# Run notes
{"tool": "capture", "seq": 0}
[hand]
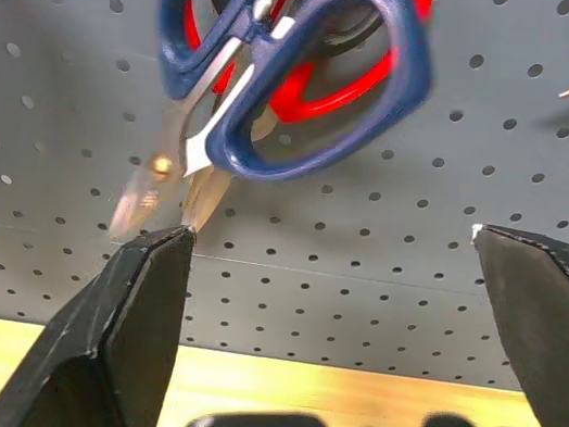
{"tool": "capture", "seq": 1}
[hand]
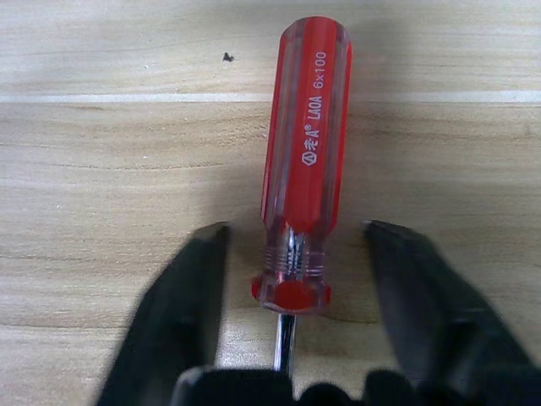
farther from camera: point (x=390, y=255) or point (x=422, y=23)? That's point (x=422, y=23).
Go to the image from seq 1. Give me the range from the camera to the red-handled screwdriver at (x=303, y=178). Roughly 3.7 inches from the viewpoint.
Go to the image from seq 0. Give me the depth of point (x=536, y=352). Somewhere near 3.2 inches.
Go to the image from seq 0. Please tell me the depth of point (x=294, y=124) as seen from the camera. It's about 7.5 inches away.
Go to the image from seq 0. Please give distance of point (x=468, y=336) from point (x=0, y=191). Approximately 11.5 inches.
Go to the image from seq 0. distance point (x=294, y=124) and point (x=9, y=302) My estimate is 10.0 inches.
